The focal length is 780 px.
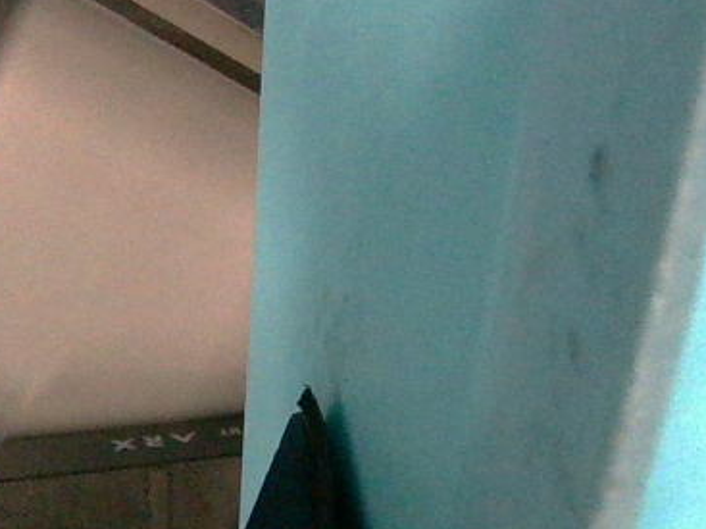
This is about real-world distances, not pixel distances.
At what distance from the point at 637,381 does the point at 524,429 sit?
1.3cm

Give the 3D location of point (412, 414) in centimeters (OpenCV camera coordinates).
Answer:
(0.6, 1.4, 7.5)

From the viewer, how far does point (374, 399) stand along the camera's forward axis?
0.08m

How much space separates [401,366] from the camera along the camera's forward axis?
79 millimetres

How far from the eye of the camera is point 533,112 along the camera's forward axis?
6.4 centimetres

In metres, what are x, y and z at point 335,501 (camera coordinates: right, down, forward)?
(-0.002, 0.026, 0.085)

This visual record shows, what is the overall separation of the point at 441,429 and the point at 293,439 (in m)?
0.03

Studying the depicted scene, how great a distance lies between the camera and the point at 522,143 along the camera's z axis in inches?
2.60

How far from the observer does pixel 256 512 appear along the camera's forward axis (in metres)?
0.08

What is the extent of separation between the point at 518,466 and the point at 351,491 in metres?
0.03

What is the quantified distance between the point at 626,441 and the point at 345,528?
4.1cm

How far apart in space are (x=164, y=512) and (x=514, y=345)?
0.83 meters

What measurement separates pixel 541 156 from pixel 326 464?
4.4cm

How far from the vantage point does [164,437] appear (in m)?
0.94

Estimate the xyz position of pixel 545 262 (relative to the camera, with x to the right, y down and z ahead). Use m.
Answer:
(0.014, 0.000, 0.061)

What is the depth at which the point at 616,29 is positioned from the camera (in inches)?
2.18

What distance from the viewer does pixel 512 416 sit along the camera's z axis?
0.207 ft

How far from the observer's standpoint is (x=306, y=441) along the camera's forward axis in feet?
0.30
